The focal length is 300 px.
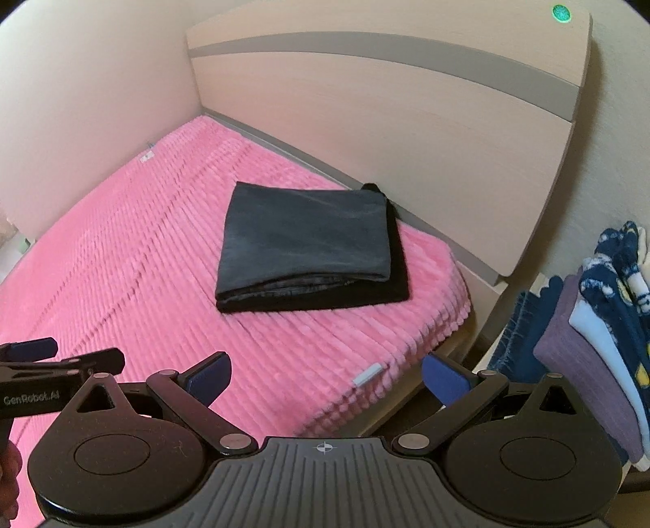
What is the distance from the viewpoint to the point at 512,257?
1.364 ft

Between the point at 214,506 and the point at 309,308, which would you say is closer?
the point at 214,506

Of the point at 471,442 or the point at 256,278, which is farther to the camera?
the point at 256,278

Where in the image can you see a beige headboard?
[406, 121]

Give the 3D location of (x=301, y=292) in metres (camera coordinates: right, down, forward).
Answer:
(-0.027, 0.021, 0.538)

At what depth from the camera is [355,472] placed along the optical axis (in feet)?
0.16

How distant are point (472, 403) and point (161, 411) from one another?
8.8 cm

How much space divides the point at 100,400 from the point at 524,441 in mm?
113

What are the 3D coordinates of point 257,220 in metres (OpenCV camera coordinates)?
(-0.119, -0.120, 0.592)

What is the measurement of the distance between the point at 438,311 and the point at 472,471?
490 mm

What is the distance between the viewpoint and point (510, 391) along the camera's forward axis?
0.07 meters

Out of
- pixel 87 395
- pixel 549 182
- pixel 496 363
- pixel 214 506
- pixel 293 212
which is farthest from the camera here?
pixel 293 212

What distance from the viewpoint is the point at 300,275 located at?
0.52 meters

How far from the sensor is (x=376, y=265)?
496mm

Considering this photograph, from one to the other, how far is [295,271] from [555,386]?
46.6cm

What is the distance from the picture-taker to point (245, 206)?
61.6 centimetres

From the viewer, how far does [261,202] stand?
0.61 meters

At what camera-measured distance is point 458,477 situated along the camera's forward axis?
0.143ft
